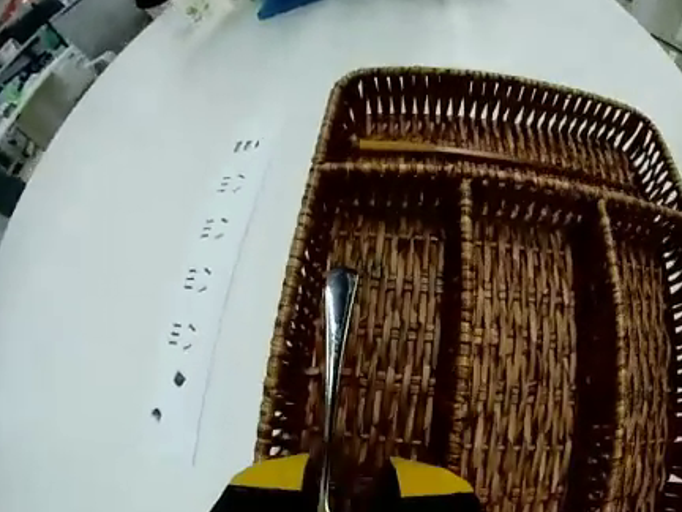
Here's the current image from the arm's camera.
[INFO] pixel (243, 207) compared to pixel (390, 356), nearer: Pixel (390, 356).
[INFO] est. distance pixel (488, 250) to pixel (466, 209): 0.043m.
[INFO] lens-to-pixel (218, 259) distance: 0.230m.
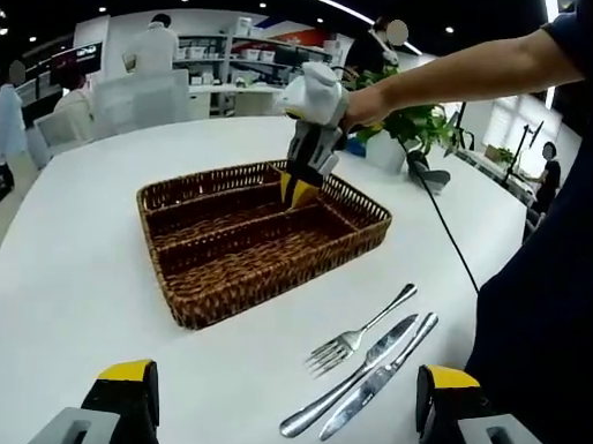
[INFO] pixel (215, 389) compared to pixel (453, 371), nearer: Pixel (453, 371).
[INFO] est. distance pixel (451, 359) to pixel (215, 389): 0.281m.
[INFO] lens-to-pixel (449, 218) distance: 0.554m.
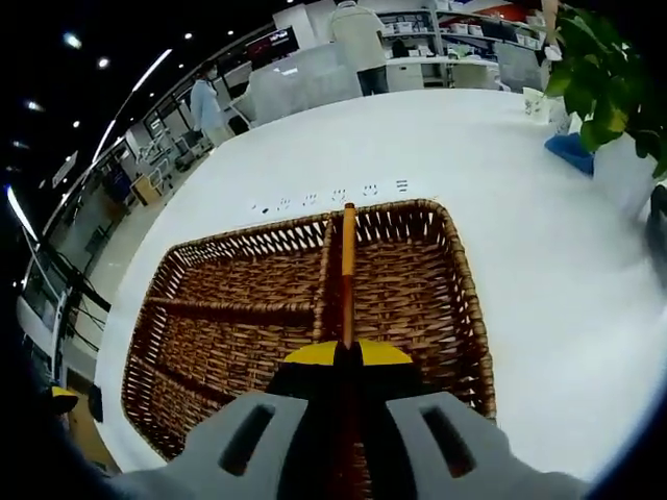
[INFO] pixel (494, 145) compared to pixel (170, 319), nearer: Pixel (170, 319).
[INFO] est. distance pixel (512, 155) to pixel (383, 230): 0.282m.
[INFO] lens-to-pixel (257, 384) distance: 0.146m.
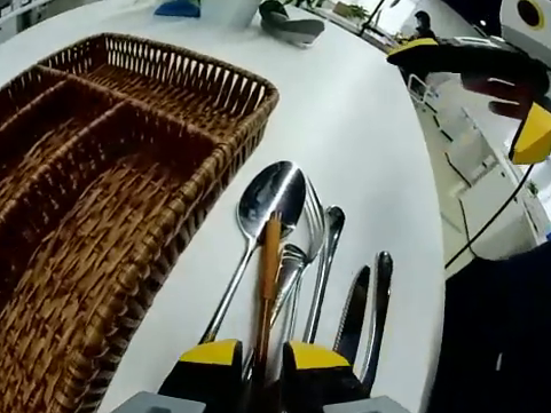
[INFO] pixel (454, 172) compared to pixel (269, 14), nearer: Pixel (269, 14).
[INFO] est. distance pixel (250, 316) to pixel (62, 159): 0.146m.
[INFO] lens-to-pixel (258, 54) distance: 0.362m.
